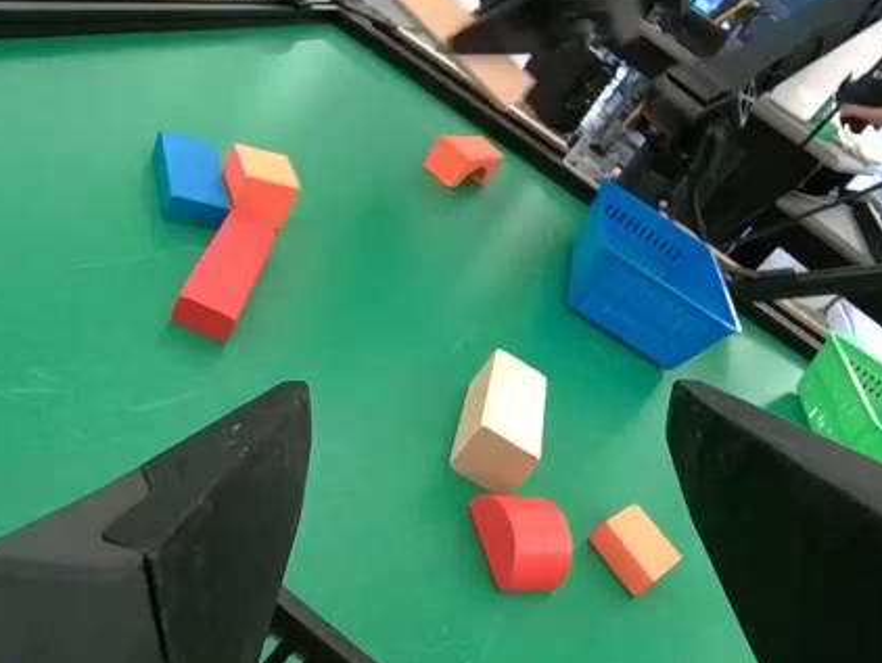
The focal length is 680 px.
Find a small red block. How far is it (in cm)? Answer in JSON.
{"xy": [521, 526], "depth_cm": 26.2}
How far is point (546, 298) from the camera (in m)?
0.48
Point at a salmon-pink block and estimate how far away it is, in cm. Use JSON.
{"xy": [467, 157], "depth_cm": 52.9}
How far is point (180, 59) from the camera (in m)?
0.47
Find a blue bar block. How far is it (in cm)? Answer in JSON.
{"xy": [193, 191], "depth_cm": 33.0}
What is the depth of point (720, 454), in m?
0.09
